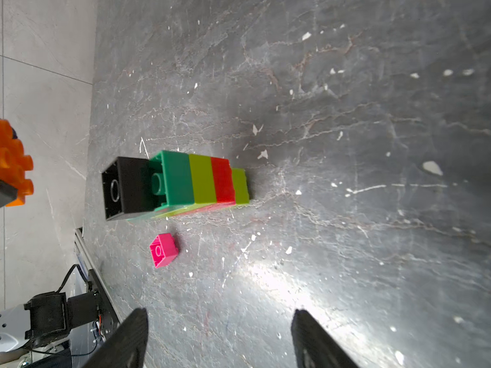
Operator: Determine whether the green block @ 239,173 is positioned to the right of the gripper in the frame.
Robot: Yes.
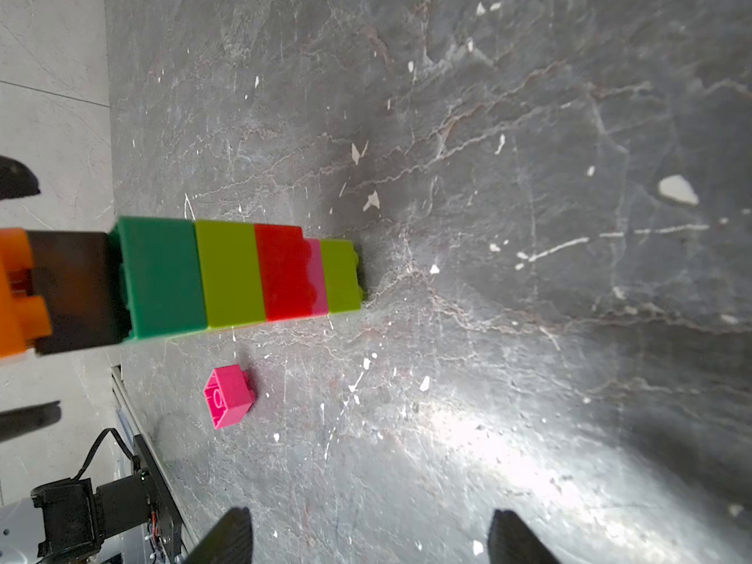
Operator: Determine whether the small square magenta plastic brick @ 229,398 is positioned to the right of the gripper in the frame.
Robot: No.
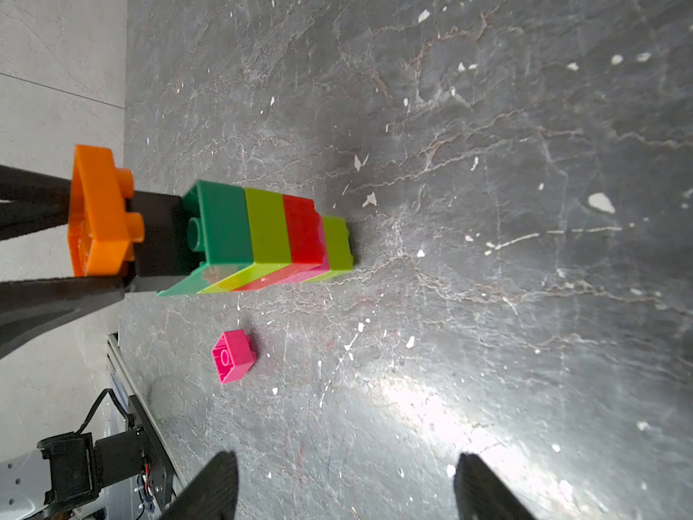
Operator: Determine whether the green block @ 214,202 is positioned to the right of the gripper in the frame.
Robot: No.
